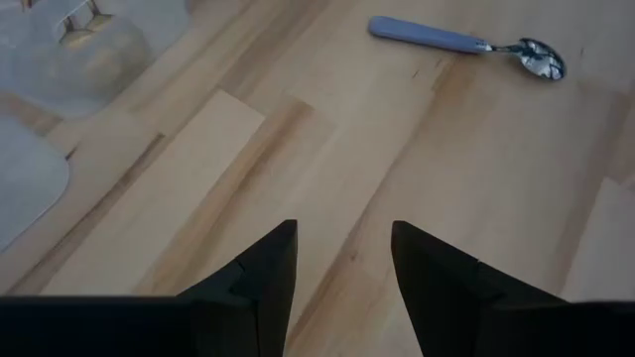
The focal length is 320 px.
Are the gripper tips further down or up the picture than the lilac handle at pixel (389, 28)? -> In the picture, the gripper tips appear further down.
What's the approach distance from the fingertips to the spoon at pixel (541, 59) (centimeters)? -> Something like 17.7 centimeters.
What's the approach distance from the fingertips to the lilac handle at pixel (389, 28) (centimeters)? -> Something like 18.4 centimeters.
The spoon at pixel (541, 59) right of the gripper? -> Yep
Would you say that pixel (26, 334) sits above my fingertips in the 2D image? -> Nope.
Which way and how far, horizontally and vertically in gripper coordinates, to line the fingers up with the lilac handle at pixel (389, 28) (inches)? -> The gripper should go 1.8 inches right and 3.3 inches up.
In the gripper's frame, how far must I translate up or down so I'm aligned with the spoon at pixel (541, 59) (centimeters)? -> The gripper's vertical error to the spoon at pixel (541, 59), expressed in its own frame, is 6.0 centimeters up.
